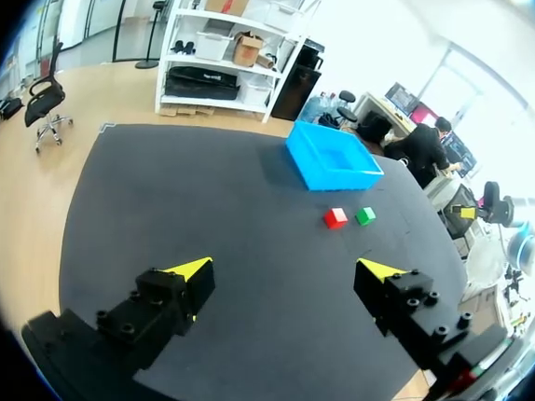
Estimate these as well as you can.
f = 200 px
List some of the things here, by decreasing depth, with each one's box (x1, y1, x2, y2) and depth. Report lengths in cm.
- computer monitor: [385, 83, 419, 117]; 236.6 cm
- black stool: [336, 90, 358, 128]; 225.1 cm
- water bottle: [297, 92, 325, 123]; 223.7 cm
- white plastic storage box: [238, 73, 272, 106]; 166.2 cm
- white metal shelf: [164, 53, 282, 78]; 144.4 cm
- white metal shelf: [161, 95, 268, 114]; 137.3 cm
- black case: [165, 66, 239, 100]; 135.6 cm
- cardboard box: [233, 32, 264, 67]; 122.8 cm
- white plastic storage box: [196, 32, 233, 61]; 112.8 cm
- blue plastic bin: [286, 121, 384, 191]; 52.9 cm
- green cube: [356, 207, 376, 226]; 40.9 cm
- red cube: [324, 208, 348, 229]; 35.8 cm

